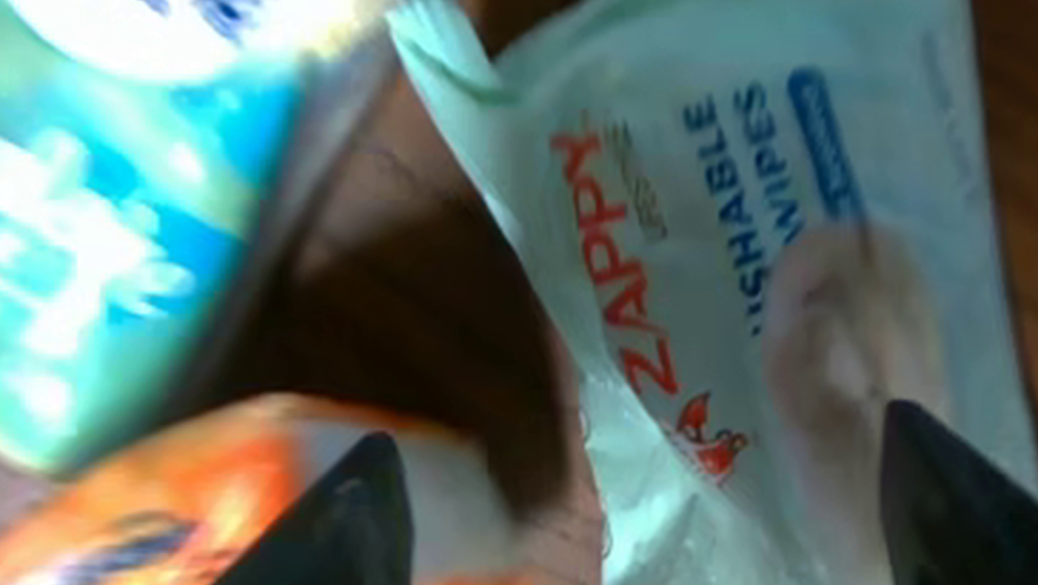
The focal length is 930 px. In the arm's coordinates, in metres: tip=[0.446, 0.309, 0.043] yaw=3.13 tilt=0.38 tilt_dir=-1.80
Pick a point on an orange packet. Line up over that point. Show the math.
Orange packet: pixel (144, 566)
Going straight down, the gripper lands at: (605, 452)
Offset right in the picture ≈ -0.047 m
Offset up in the picture ≈ -0.007 m
Picture right, in the arm's axes = (cos(yaw), sin(yaw)) = (cos(3.13), sin(3.13)) = (-1.000, 0.012)
Picture up, in the arm's axes = (-sin(yaw), cos(yaw)) = (-0.012, -1.000)
Move = offset right × picture right + offset up × picture up = -0.047 × (-1.000, 0.012) + (-0.007) × (-0.012, -1.000) = (0.047, 0.006) m
Target = tip + move = (0.446, 0.309) + (0.047, 0.006) = (0.493, 0.315) m
Distance to move = √(0.047² + 0.006²) = 0.047 m
Already lined up (within 0.02 m)? 0.047 ≥ 0.02, so no
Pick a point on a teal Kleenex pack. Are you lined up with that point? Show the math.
Teal Kleenex pack: pixel (29, 138)
Going straight down, the gripper lands at: (605, 452)
Offset right in the picture ≈ -0.061 m
Offset up in the picture ≈ 0.036 m
Picture right, in the arm's axes = (cos(yaw), sin(yaw)) = (cos(3.13), sin(3.13)) = (-1.000, 0.012)
Picture up, in the arm's axes = (-sin(yaw), cos(yaw)) = (-0.012, -1.000)
Move = offset right × picture right + offset up × picture up = -0.061 × (-1.000, 0.012) + 0.036 × (-0.012, -1.000) = (0.061, -0.037) m
Target = tip + move = (0.446, 0.309) + (0.061, -0.037) = (0.507, 0.272) m
Distance to move = √(0.061² + (-0.037)²) = 0.071 m
Lined up (within 0.02 m)? 0.071 ≥ 0.02, so no
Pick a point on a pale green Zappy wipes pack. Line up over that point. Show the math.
Pale green Zappy wipes pack: pixel (768, 255)
Going straight down, the gripper lands at: (605, 452)
Offset right in the picture ≈ 0.018 m
Offset up in the picture ≈ 0.024 m
Picture right, in the arm's axes = (cos(yaw), sin(yaw)) = (cos(3.13), sin(3.13)) = (-1.000, 0.012)
Picture up, in the arm's axes = (-sin(yaw), cos(yaw)) = (-0.012, -1.000)
Move = offset right × picture right + offset up × picture up = 0.018 × (-1.000, 0.012) + 0.024 × (-0.012, -1.000) = (-0.018, -0.024) m
Target = tip + move = (0.446, 0.309) + (-0.018, -0.024) = (0.428, 0.285) m
Distance to move = √((-0.018)² + (-0.024)²) = 0.030 m
Already lined up (within 0.02 m)? 0.030 ≥ 0.02, so no
